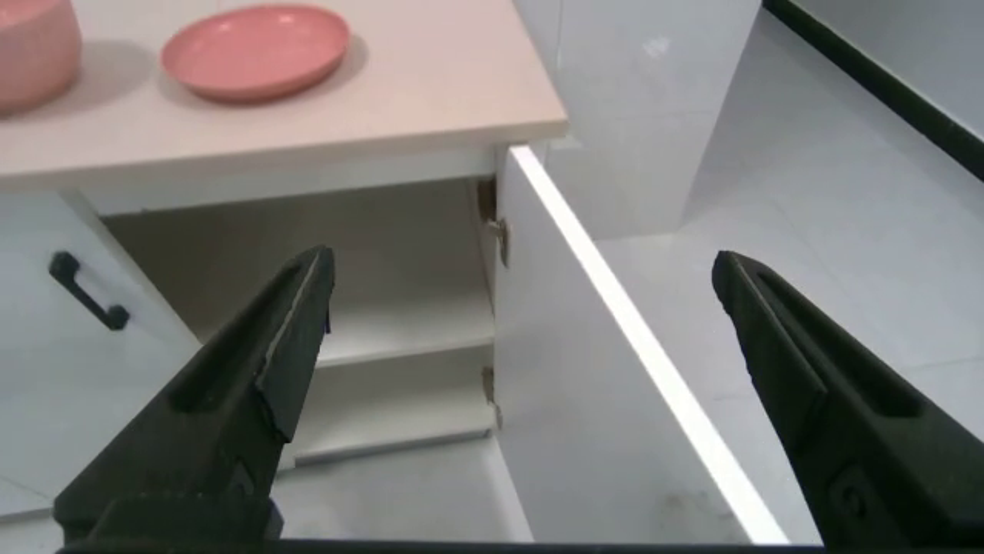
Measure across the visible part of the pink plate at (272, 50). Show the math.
Actual span: about 16.4 cm
Edge pixels: (164, 69), (348, 38)
Span in pixels = sqrt((348 - 164)^2 + (69 - 38)^2) = 187 px
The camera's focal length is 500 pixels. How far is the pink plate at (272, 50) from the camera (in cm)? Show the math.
Distance = focal length * actual span / span in pixels = 500 * 16.4 / 187 = 43.9 cm
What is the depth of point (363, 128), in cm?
41.8
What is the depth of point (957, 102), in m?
1.493
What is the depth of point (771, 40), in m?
1.915
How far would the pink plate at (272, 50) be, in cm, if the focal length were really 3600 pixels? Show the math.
Distance = focal length * actual span / span in pixels = 3600 * 16.4 / 187 = 315.7 cm
